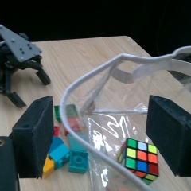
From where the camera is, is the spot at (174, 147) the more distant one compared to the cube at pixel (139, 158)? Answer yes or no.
no
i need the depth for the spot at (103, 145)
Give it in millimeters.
Maybe 352 millimeters.
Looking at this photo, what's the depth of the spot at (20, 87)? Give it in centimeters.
Looks like 41.0 centimeters.
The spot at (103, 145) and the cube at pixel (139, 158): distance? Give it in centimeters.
8.6 centimeters
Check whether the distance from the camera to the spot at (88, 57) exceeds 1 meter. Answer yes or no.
no
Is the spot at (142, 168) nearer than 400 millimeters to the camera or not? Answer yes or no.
yes
